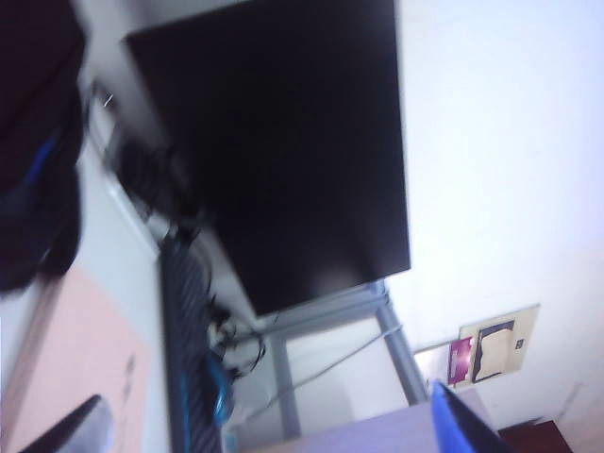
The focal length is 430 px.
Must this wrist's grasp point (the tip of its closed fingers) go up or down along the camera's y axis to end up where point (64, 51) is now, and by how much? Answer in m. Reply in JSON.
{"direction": "up", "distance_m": 0.179}

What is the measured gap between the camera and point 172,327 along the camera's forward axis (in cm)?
59.1

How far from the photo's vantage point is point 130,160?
0.590 meters

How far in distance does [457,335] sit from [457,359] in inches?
5.98

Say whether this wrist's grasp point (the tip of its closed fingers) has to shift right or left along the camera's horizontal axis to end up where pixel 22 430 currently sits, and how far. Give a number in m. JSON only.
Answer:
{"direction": "left", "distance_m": 0.176}

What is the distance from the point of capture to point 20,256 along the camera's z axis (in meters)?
0.232

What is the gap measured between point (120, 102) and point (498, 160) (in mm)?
698

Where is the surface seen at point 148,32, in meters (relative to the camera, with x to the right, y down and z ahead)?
(-0.184, -0.223, 0.492)

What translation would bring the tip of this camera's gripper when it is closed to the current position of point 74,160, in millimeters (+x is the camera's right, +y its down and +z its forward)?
(-173, -90, 238)

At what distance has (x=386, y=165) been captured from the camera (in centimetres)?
65.9

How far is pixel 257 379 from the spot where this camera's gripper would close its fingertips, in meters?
0.951

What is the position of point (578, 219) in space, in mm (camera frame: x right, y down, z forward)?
(639, -20, 1028)

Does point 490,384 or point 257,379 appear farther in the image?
point 490,384

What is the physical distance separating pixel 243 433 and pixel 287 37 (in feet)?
2.530

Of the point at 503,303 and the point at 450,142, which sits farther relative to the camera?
the point at 503,303

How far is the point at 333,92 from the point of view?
1.873 feet

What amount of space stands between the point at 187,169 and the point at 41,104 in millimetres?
310

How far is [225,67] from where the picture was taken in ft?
1.734

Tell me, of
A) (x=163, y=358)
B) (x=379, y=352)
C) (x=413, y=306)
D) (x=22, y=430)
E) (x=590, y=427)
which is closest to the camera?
(x=22, y=430)

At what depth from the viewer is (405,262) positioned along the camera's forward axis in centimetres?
81.0

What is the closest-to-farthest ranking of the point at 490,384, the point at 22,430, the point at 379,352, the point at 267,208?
1. the point at 22,430
2. the point at 267,208
3. the point at 379,352
4. the point at 490,384

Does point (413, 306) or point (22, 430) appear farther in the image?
point (413, 306)

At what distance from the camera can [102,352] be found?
39.0 centimetres

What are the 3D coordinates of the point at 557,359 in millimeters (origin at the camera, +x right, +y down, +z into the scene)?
(861, 458, 1500)

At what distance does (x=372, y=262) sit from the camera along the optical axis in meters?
0.794

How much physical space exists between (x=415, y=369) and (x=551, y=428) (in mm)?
1378

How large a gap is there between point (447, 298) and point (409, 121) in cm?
57.9
